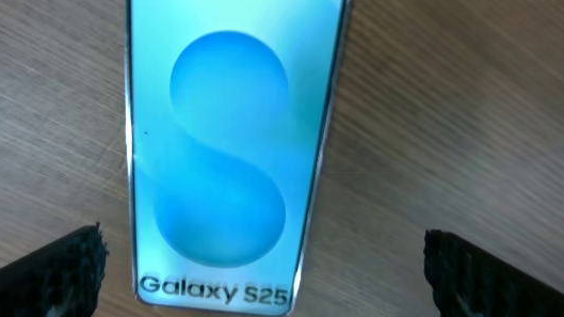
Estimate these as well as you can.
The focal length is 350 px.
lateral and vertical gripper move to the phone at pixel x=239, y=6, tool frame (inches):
0.4 to the left, 2.3 up
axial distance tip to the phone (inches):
1.8
